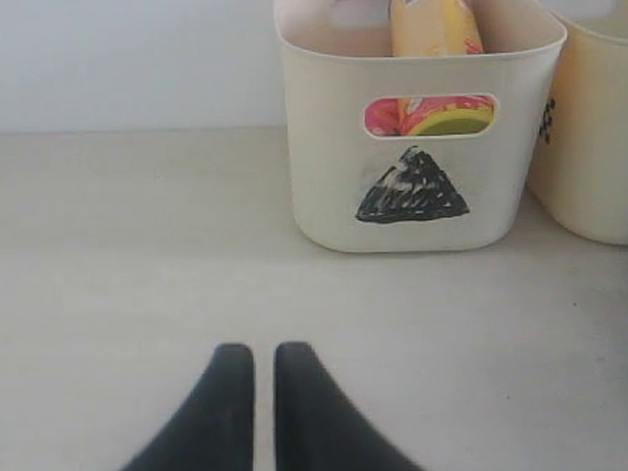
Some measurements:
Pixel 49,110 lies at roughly 669 mm from the camera.
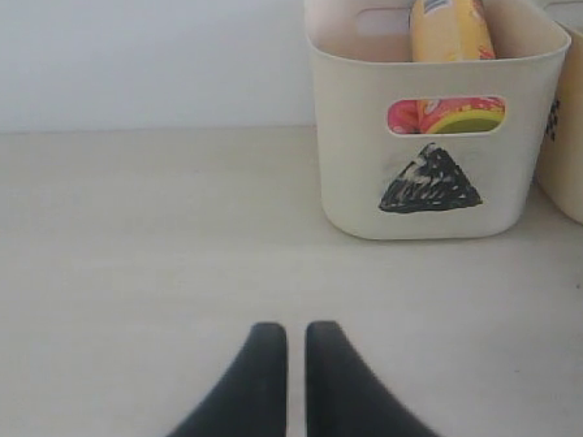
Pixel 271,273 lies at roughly 470 mm from the camera.
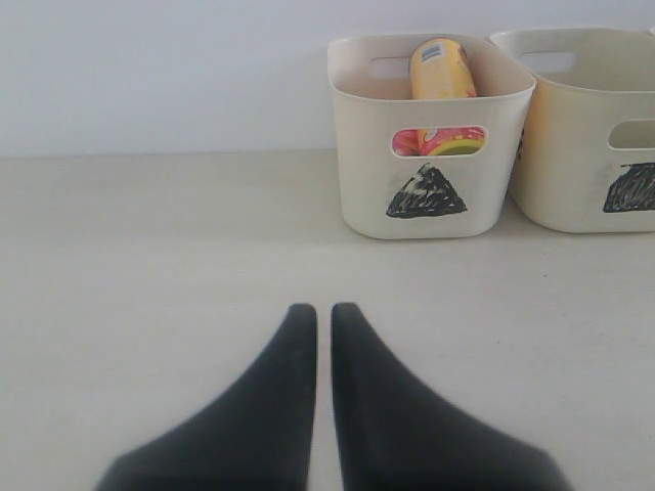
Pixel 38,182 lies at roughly 631 mm from the camera.
